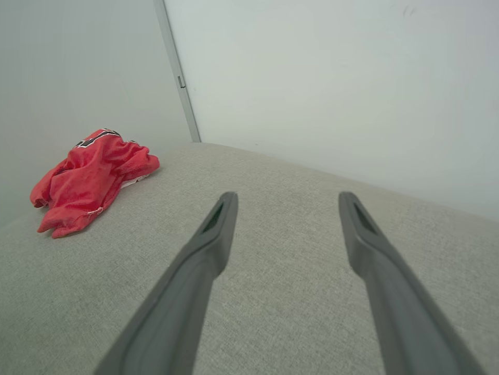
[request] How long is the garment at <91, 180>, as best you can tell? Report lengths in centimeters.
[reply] 17.6 centimeters
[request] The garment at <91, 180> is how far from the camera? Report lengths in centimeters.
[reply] 37.4 centimeters
